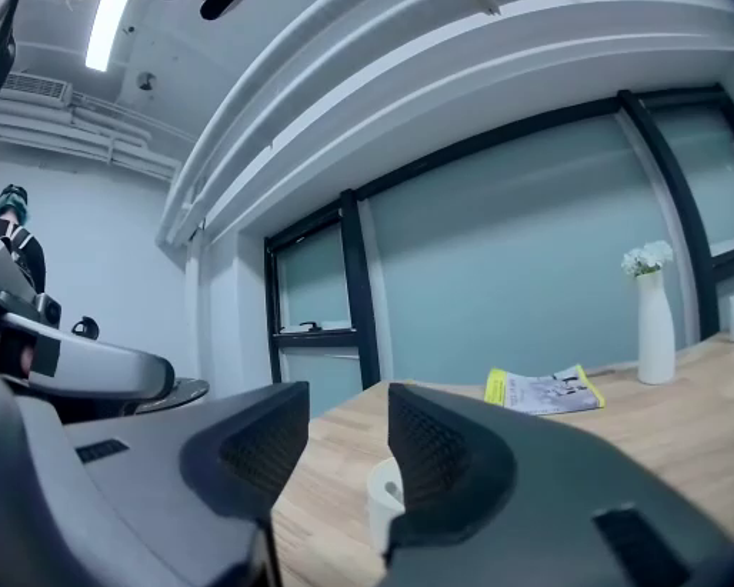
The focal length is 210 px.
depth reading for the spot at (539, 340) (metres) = 0.77
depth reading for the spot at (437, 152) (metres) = 0.97
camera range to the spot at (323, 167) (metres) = 1.01
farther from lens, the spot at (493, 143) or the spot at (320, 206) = spot at (320, 206)
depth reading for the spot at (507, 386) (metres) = 0.49
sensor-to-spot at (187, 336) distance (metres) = 1.62
